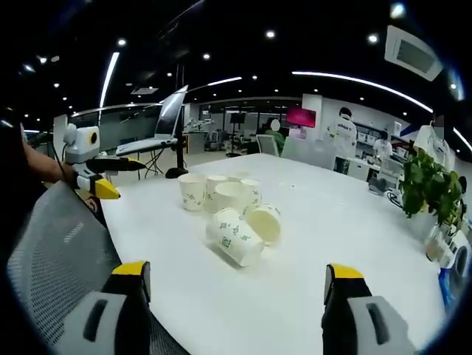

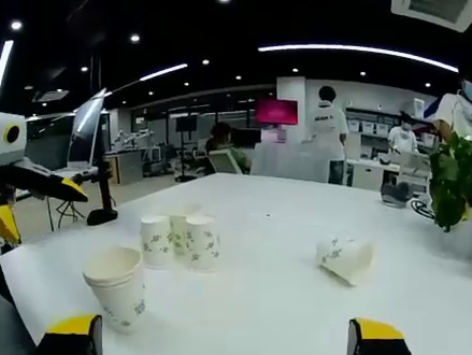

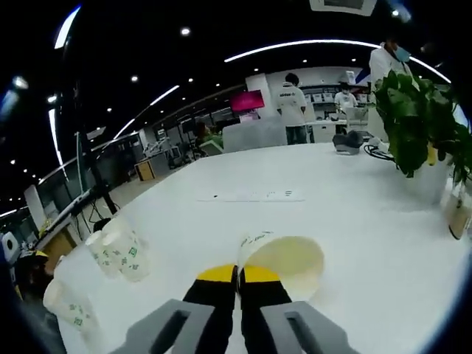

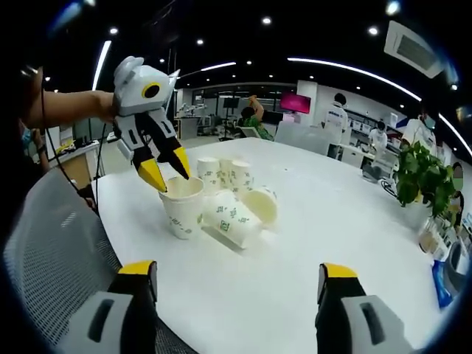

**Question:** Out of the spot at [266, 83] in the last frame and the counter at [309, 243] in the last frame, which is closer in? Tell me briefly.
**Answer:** the counter at [309, 243] in the last frame

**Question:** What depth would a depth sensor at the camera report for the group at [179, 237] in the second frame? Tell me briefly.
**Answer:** Roughly 37.8 cm from the viewpoint.

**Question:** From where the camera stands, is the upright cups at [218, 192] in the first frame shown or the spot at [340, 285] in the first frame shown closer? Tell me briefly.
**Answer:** That would be the spot at [340, 285] in the first frame shown.

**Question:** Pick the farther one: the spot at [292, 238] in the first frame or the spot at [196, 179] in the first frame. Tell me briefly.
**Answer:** The spot at [196, 179] in the first frame is more distant.

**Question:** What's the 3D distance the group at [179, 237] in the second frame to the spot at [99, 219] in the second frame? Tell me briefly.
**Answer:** Estimated: 36.0 cm.

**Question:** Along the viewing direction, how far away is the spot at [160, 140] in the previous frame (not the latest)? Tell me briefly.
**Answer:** Approximately 488.8 cm.

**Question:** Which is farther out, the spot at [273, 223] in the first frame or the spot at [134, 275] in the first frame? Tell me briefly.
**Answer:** Farther: the spot at [273, 223] in the first frame

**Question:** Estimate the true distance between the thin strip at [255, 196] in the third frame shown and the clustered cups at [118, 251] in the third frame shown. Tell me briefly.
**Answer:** That's roughly 32.9 cm.

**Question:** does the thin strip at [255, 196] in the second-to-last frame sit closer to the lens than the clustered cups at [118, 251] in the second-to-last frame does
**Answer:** No

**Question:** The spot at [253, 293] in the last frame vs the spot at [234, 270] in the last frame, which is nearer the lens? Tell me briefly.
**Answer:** Pretty sure it's the spot at [253, 293] in the last frame.

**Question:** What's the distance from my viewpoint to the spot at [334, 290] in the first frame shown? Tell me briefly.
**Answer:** Close to 6.5 cm.

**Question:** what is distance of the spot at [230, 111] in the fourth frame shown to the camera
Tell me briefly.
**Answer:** Maybe 492.8 cm.

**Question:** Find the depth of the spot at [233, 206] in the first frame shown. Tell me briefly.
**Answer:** Depth: 30.5 cm.

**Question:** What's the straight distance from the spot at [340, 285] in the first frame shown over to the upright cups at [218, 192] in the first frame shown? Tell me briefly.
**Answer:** Somewhere around 27.1 cm.

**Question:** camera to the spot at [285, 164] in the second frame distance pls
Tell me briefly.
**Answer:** It's about 124.0 cm away.

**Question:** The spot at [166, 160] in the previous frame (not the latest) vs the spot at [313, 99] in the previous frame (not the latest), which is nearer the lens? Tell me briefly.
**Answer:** That's the spot at [313, 99] in the previous frame (not the latest).

